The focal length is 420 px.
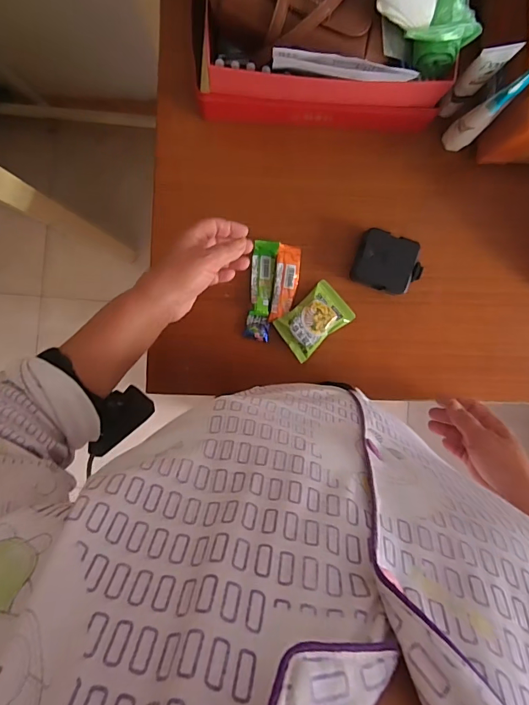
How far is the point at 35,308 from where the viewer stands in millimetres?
1241

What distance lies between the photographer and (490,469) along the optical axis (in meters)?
0.484

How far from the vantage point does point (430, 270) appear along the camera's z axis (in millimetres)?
584

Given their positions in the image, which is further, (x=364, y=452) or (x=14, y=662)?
(x=364, y=452)

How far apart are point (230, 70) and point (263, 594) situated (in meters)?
0.492

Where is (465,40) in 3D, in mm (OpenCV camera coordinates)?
(216, -340, 426)

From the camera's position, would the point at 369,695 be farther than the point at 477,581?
No

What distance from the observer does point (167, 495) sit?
0.221 m

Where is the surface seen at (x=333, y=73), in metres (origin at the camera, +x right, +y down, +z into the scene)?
(0.073, -0.301, 0.417)

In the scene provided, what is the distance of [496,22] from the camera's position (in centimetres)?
50.4

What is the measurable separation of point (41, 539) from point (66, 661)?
0.170 feet

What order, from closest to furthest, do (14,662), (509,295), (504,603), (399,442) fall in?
(14,662) < (504,603) < (399,442) < (509,295)

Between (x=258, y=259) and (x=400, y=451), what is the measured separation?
31.3cm

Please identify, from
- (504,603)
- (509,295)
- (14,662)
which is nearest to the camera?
(14,662)

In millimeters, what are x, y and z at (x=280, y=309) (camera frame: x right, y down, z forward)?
(19, -61, 542)

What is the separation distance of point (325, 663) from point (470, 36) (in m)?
0.560

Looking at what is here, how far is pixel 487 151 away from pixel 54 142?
1.528m

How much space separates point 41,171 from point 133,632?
164.4cm

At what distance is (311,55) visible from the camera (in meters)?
0.401

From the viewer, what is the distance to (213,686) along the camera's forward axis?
15.3 centimetres

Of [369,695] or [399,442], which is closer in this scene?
[369,695]

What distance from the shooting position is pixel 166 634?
16.9 centimetres

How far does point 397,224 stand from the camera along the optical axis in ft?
1.869
